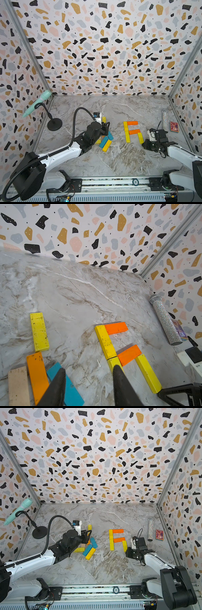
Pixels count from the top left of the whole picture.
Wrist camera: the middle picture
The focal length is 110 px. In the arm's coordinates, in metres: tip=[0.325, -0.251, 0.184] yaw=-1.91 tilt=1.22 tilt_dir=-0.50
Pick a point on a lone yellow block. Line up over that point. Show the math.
Lone yellow block: pixel (39, 331)
Going straight down, the gripper lands at: (50, 396)
Gap right in the picture ≈ -0.049 m
Gap up in the picture ≈ 0.112 m
Picture right, in the arm's axes = (cos(yaw), sin(yaw)) = (cos(-1.91), sin(-1.91)) = (-0.333, -0.943)
Picture up, in the arm's axes = (-sin(yaw), cos(yaw)) = (0.943, -0.333)
Move = gap right × picture right + gap up × picture up = -0.049 × (-0.333, -0.943) + 0.112 × (0.943, -0.333) = (0.122, 0.009) m
Target = tip + move = (0.325, -0.251) + (0.122, 0.009) = (0.447, -0.242) m
Distance to move = √(0.122² + 0.009²) = 0.122 m
Lined up before the move (within 0.02 m)? 0.122 ≥ 0.02, so no
